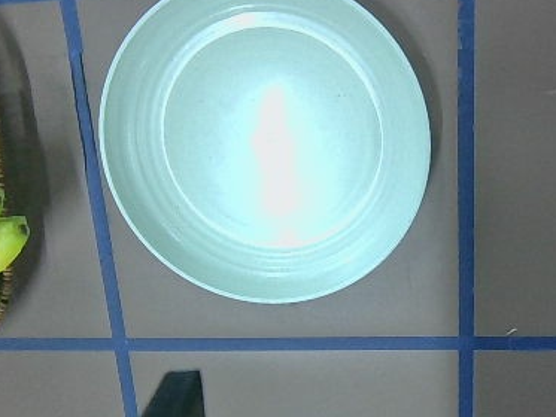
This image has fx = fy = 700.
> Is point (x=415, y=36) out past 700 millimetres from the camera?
No
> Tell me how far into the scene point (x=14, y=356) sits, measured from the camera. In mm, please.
520 millimetres
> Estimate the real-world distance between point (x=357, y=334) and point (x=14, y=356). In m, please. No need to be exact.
0.25 metres
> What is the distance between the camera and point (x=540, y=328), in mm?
436 millimetres
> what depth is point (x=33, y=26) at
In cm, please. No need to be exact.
45 centimetres
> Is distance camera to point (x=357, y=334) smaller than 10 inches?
No
